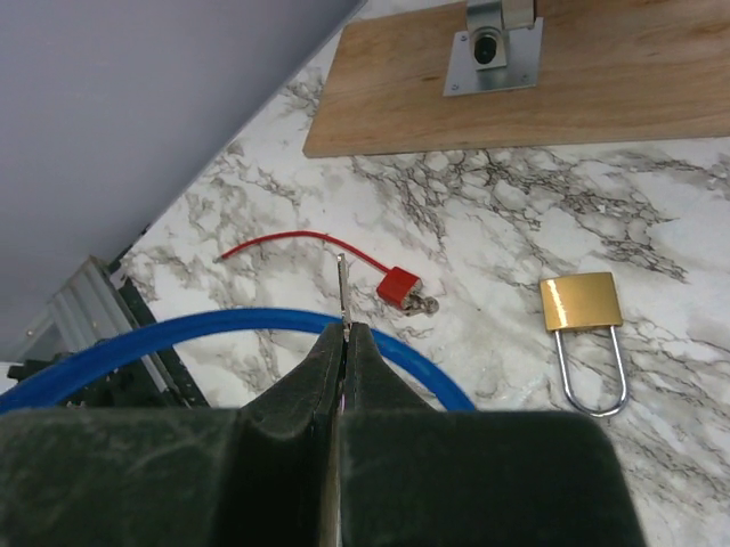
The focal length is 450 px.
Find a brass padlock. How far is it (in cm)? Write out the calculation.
Location: (578, 302)
Edge pixels: (576, 274), (597, 416)
Apparent span = √((597 - 576)² + (416 - 274)²) = 144 px
Actual span ≈ 11.3 cm
Depth = focal length · actual span / apparent span = 450 · 11.3 / 144 = 35.3 cm
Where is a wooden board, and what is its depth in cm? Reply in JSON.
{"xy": [634, 68], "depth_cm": 42.8}
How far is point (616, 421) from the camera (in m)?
0.331
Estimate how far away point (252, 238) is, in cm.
54.8
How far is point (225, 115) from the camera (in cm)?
66.5
